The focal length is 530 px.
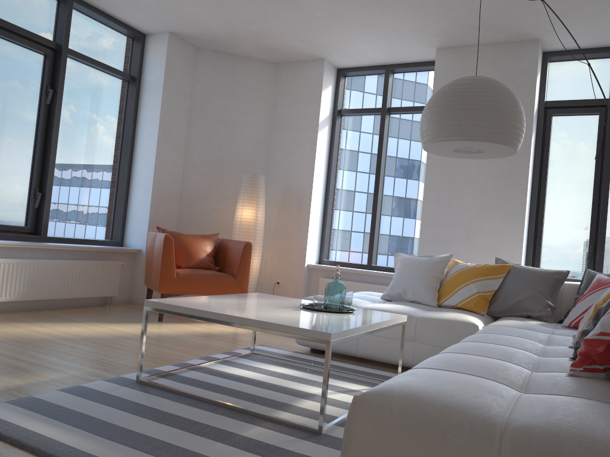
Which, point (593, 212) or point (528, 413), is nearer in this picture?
point (528, 413)

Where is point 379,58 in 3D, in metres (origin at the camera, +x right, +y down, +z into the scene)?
(0.84, -1.93, 5.96)

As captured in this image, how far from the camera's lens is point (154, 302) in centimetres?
274

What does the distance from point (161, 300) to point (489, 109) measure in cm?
203

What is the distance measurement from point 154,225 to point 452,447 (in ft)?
16.2

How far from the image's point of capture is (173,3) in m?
5.06

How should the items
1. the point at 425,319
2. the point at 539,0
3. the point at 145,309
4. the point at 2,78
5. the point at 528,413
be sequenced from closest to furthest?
the point at 528,413
the point at 145,309
the point at 425,319
the point at 539,0
the point at 2,78

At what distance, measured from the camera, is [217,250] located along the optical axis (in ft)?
18.4

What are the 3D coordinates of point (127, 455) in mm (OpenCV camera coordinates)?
(-623, 799, 1858)

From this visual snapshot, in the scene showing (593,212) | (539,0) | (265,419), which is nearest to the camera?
(265,419)

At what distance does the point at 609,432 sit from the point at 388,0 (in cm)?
413

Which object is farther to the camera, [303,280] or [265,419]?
[303,280]

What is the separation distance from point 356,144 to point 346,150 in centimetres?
15

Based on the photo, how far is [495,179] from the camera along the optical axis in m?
5.16

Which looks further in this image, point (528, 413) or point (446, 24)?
point (446, 24)

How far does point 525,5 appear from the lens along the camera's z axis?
4436mm

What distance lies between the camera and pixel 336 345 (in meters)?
3.83

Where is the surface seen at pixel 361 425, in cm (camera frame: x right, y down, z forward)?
(15, 54, 145)

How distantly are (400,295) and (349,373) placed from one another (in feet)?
3.72

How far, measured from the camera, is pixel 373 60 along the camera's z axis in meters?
6.05

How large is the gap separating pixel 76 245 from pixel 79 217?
21.4 inches

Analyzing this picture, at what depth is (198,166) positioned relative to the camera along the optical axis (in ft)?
20.3

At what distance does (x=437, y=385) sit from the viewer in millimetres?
1550
